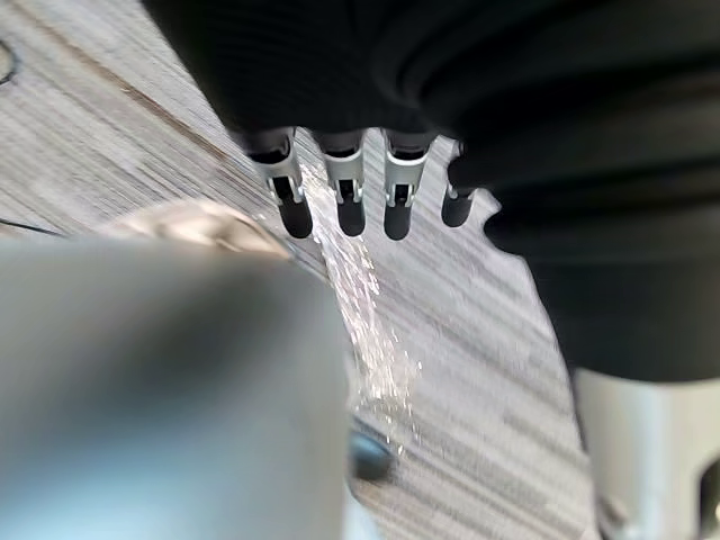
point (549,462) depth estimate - 66.3 centimeters
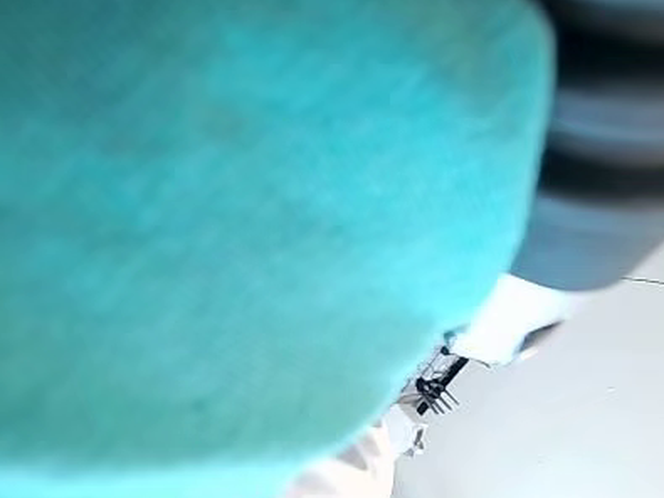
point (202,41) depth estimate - 4.5 centimeters
